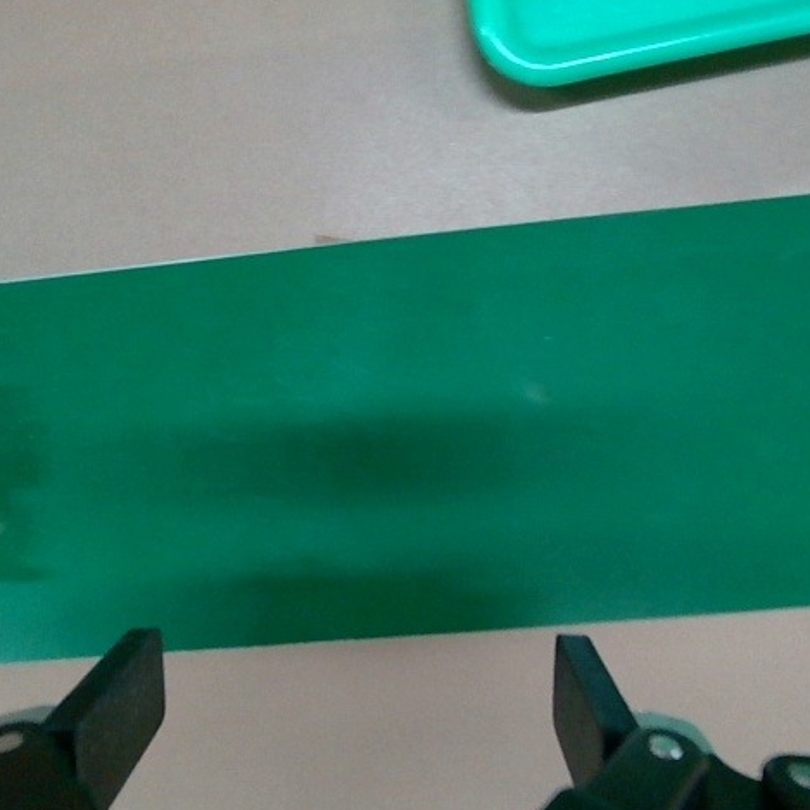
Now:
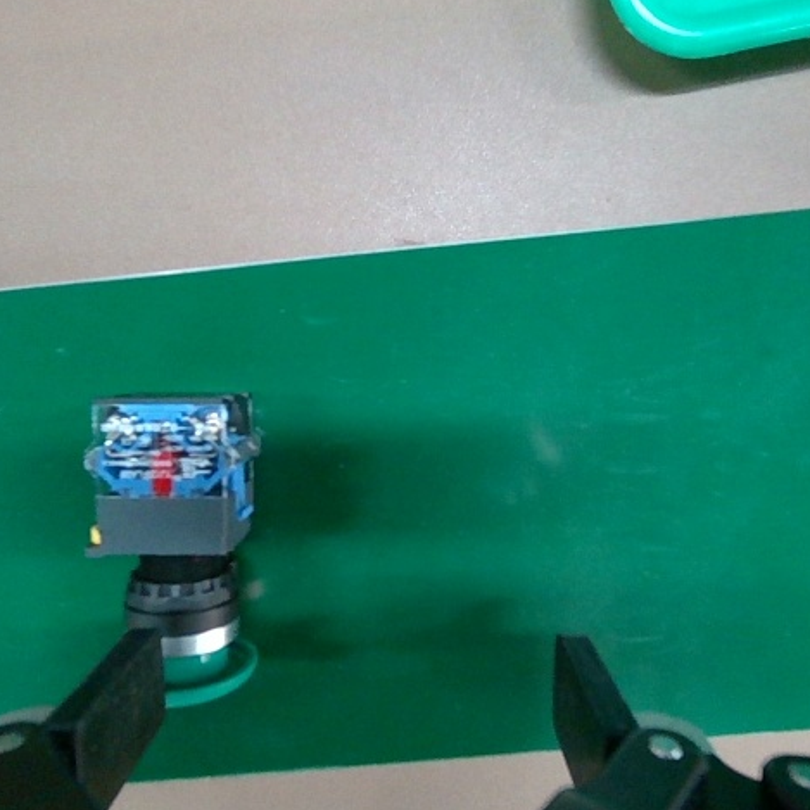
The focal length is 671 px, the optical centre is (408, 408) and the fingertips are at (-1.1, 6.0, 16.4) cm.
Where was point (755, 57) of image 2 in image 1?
[608, 81]
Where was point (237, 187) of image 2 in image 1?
[187, 194]
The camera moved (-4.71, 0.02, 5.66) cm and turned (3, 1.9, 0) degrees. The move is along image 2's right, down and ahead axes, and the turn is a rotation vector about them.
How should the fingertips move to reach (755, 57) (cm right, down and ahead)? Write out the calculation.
In image 1: (608, 81)
Lens distortion: small
With the camera's turn undone = (608, 81) rotated by (-3, -1.9, 0) degrees = (580, 126)
Shift in x = 580 - 755 = -175 px
Pixels from centre = 580 - 408 = 172 px
Depth = (focal length * move right - pixels from centre * move ahead) / shift = (671 * (-4.71) - 172 * 5.66) / (-175) = (-3160.41 - 973.52) / (-175) = -4133.93 / (-175) = 23.6 cm
Right of the camera ≈ 12.4 cm
Down from the camera ≈ -12.5 cm
Offset = (right, down, depth) - fingertips = (12.4, -12.5, 23.6) - (-1.1, 6.0, 16.4) = (13.5, -18.5, 7.2) cm
Is that point where the fingertips would close? no
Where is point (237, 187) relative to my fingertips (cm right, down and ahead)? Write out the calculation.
In image 1: (187, 194)
Lens distortion: small
With the camera's turn undone = (187, 194) rotated by (-3, -1.9, 0) degrees = (166, 230)
Shift in x = 166 - 237 = -71 px
Pixels from centre = 166 - 408 = -242 px
Depth = (focal length * move right - pixels from centre * move ahead) / shift = (671 * (-4.71) - (-242) * 5.66) / (-71) = (-3160.41 - (-1369.72)) / (-71) = -1790.69 / (-71) = 25.2 cm
Right of the camera = (x - centre x) * depth / focal length = (237 - 408) * 25.2 / 671 = -6.4 cm
Down from the camera = (y - centre y) * depth / focal length = (187 - 408) * 25.2 / 671 = -8.3 cm
Offset = (right, down, depth) - fingertips = (-6.4, -8.3, 25.2) - (-1.1, 6.0, 16.4) = (-5.3, -14.3, 8.8) cm
Is that point where the fingertips would close? no
